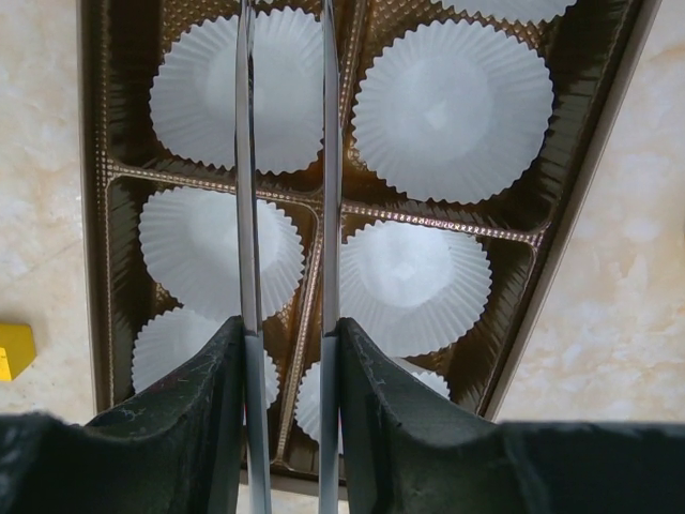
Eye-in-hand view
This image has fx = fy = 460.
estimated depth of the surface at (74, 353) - 11 inches
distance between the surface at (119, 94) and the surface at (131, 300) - 4 inches
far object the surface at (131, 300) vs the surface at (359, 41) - the surface at (131, 300)
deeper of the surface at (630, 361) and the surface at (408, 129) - the surface at (630, 361)
